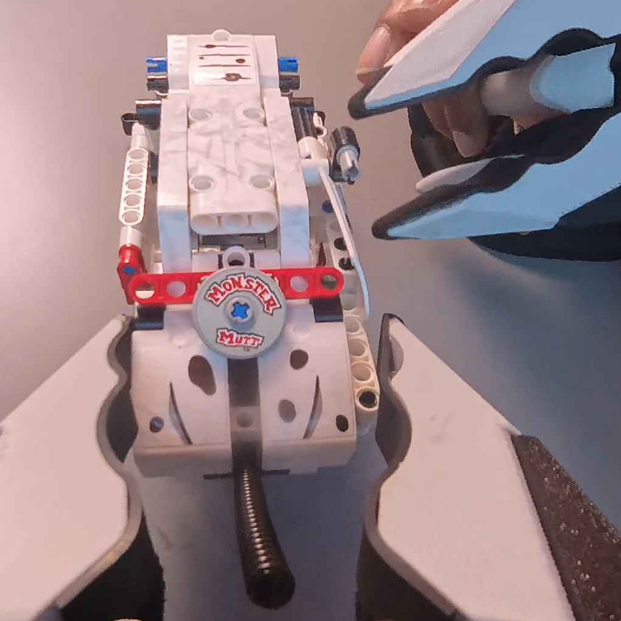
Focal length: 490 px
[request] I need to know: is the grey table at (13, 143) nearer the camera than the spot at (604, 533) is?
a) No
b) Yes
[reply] a
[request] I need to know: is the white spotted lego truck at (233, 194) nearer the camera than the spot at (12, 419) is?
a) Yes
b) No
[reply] b
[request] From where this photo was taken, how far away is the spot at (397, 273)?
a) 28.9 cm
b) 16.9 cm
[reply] a
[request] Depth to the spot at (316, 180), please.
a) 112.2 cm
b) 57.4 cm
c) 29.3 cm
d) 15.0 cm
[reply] d
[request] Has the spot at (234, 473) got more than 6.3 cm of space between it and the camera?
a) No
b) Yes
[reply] b
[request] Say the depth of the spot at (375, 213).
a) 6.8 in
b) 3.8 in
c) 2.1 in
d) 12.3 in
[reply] d
